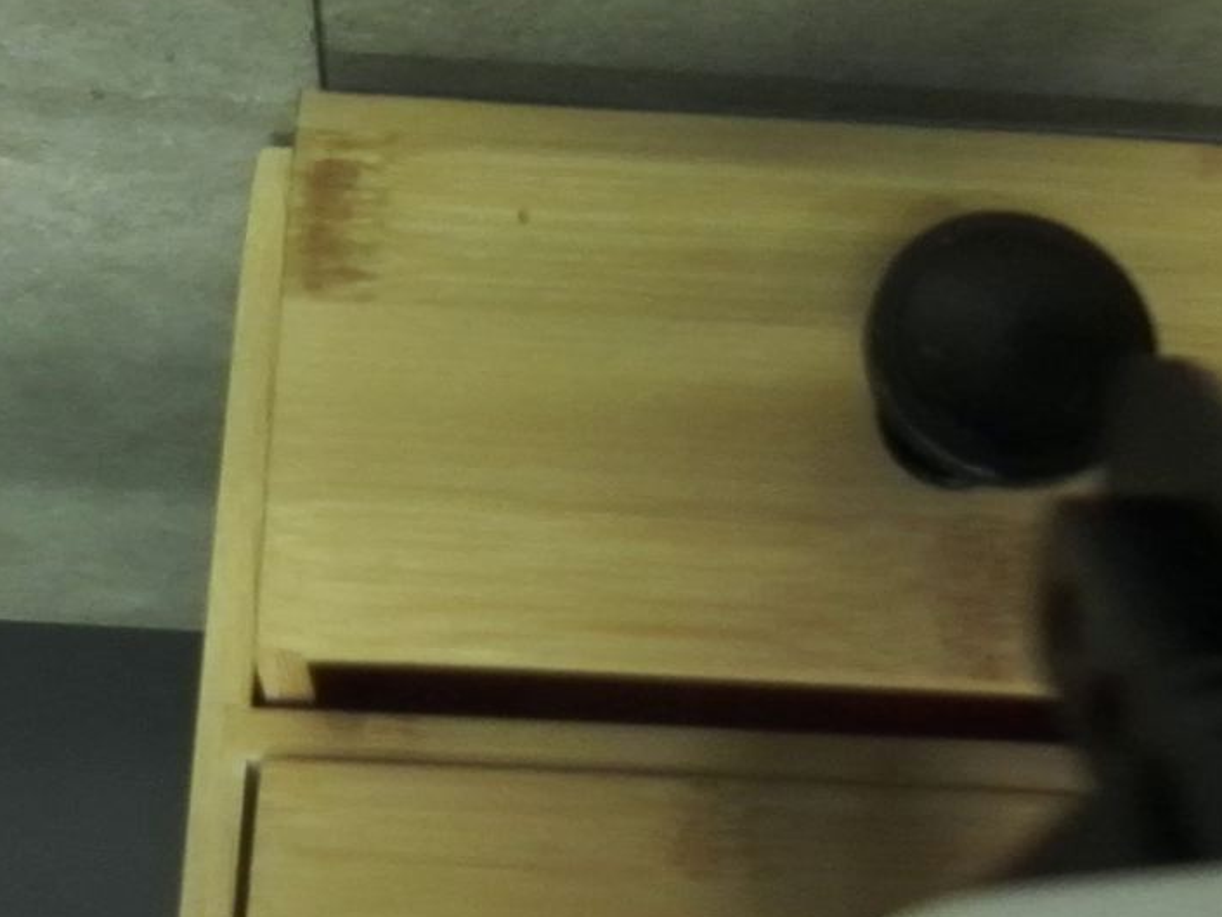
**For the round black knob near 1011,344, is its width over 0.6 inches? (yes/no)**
Yes.

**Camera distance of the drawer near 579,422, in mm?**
219 millimetres.

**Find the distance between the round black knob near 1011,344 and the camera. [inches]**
8.0 inches.

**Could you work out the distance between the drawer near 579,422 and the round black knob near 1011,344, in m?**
0.050 metres.

